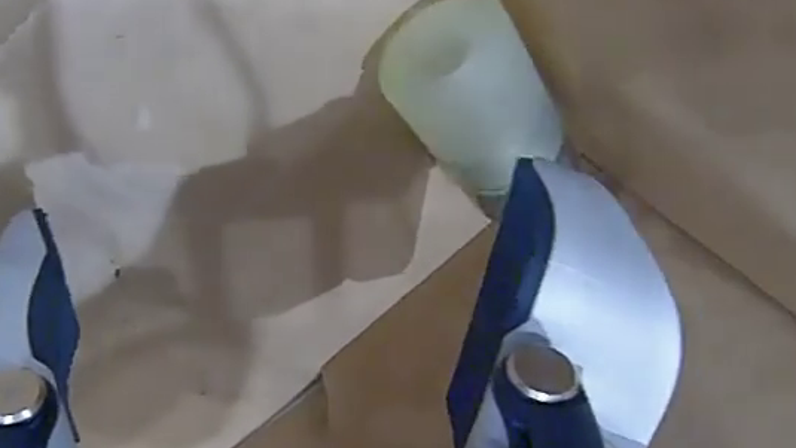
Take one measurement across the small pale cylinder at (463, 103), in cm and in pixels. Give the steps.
True size ~ 2.5 cm
Endpoints: (419, 137), (528, 55)
Size in the image = sqrt((528 - 419)**2 + (137 - 55)**2) = 136 px
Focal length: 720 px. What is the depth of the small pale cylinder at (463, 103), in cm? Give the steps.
Depth = focal length * true size / size in the image = 720 * 2.5 / 136 = 13.2 cm
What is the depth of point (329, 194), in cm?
15.5
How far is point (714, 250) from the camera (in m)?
0.132
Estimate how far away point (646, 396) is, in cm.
9.2
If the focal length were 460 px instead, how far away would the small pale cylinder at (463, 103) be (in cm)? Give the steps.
Depth = focal length * true size / size in the image = 460 * 2.5 / 136 = 8.5 cm
